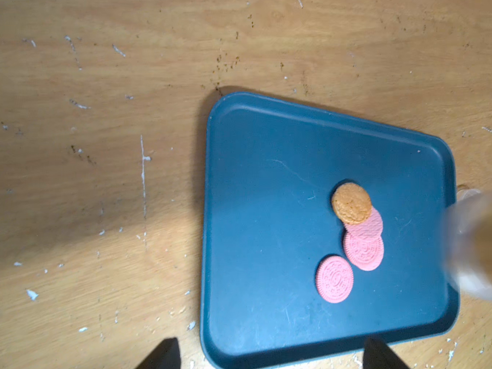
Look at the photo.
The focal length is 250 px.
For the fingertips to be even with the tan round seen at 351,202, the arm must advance 0.165m.
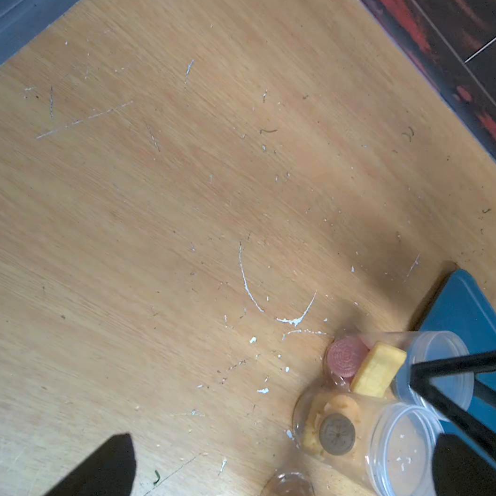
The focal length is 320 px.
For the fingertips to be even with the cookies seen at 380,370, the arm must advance 0.155m.
